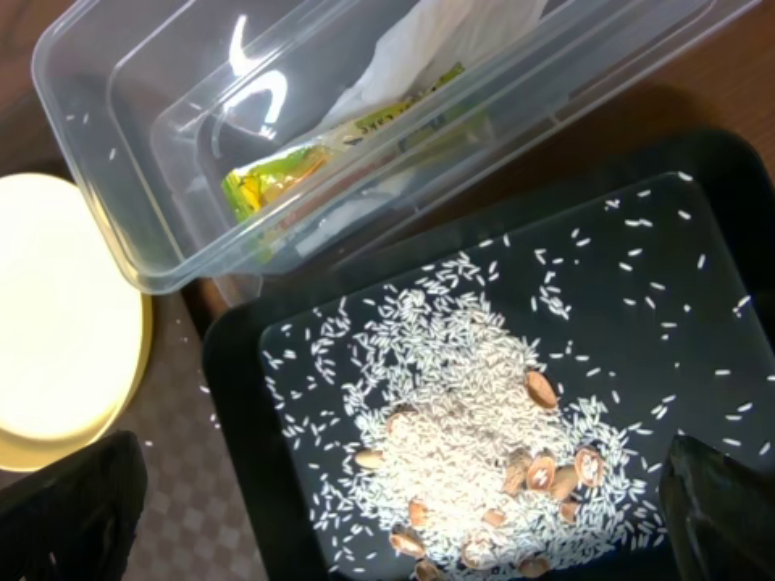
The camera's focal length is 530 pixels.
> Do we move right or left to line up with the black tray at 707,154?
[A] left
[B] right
B
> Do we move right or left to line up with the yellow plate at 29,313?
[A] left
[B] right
A
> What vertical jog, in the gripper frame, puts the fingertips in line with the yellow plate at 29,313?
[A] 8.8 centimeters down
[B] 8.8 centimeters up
A
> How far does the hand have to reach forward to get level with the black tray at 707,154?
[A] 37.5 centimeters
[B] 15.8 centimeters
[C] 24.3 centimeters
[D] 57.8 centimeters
B
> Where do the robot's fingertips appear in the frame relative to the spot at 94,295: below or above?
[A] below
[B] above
A
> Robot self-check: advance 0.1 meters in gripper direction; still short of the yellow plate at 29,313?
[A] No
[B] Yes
B
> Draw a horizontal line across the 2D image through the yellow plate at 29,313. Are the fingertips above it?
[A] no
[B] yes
A
